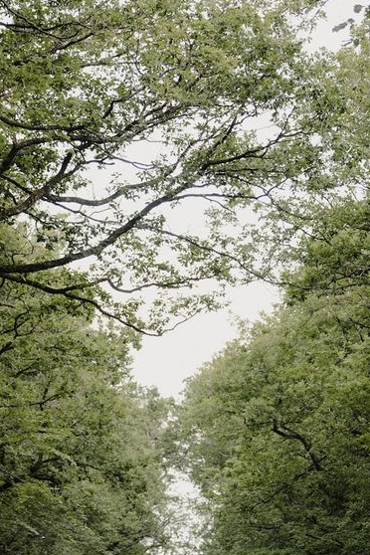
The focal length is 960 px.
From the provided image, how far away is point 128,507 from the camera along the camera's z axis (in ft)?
105

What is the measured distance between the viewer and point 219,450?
38700mm

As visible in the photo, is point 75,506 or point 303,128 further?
point 75,506

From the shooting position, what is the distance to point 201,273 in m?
17.1

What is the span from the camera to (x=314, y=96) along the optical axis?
14.9m

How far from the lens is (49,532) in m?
26.3

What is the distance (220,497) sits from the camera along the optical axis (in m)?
29.1

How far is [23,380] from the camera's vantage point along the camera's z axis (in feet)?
73.8

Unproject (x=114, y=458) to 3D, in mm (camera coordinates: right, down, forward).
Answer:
(-1787, 4602, 24268)

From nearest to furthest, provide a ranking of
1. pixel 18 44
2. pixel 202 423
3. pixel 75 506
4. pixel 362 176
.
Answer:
pixel 18 44 → pixel 362 176 → pixel 75 506 → pixel 202 423

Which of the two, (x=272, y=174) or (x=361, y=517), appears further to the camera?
(x=361, y=517)

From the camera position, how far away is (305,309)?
21.5 meters

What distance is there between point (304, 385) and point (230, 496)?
7.31 meters

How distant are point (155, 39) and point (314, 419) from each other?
41.8ft

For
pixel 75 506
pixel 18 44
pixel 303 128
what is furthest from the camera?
pixel 75 506

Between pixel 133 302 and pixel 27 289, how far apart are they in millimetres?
3576

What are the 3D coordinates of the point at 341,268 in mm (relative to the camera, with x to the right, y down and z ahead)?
(2548, -150, 15619)

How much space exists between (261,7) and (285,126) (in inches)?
77.0

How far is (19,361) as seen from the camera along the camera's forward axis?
21.8 meters

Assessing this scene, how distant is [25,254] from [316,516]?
13281 millimetres

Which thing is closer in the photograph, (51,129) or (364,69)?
(51,129)

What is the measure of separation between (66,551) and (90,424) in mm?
5578

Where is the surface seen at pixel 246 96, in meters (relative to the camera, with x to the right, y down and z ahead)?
(0.94, -2.77, 14.84)
